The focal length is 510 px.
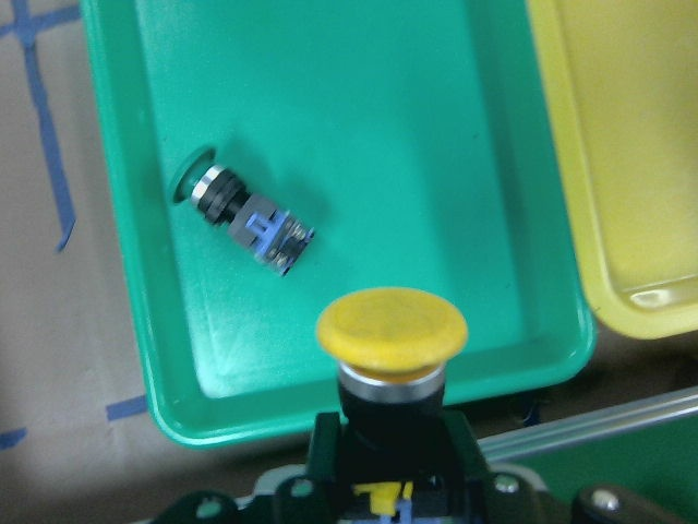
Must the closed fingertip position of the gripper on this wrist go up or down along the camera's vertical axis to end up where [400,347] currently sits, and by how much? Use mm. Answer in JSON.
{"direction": "up", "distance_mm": 36}

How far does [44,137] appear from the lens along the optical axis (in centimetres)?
30.6

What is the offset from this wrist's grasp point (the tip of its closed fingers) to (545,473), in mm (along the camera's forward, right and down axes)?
(78, 80, 41)

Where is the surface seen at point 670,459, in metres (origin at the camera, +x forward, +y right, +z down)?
(0.237, 0.150, 0.093)

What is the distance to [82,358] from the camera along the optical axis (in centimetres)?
30.8

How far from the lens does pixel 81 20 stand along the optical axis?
305 mm

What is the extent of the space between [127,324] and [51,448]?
0.089 m

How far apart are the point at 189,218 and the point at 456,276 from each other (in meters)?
0.164

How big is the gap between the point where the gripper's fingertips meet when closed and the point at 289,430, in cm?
13.4

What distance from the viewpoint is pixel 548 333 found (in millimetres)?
296

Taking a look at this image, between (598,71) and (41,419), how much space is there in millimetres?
396

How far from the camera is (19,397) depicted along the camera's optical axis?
30.9 cm

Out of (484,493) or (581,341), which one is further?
(581,341)

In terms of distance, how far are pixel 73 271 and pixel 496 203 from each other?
0.258 meters

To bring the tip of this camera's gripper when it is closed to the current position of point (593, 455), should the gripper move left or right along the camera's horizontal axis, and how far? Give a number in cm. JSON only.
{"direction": "right", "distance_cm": 10.2}

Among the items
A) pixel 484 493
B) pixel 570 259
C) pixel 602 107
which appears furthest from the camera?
pixel 602 107

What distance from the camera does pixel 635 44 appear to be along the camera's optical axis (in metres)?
0.300

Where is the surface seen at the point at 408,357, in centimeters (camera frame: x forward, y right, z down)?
(13.0, 1.5, 2.4)

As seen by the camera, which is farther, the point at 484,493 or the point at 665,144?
the point at 665,144

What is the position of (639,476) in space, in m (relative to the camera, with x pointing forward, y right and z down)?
(0.237, 0.136, 0.101)

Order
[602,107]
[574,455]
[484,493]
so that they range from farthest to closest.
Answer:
1. [602,107]
2. [574,455]
3. [484,493]

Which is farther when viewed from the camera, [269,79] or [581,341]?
[269,79]

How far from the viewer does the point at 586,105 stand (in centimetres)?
30.0

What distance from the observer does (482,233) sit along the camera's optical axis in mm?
304

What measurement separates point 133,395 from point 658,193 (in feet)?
1.110

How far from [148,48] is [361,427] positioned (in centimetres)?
26.9

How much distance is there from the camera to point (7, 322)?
308mm
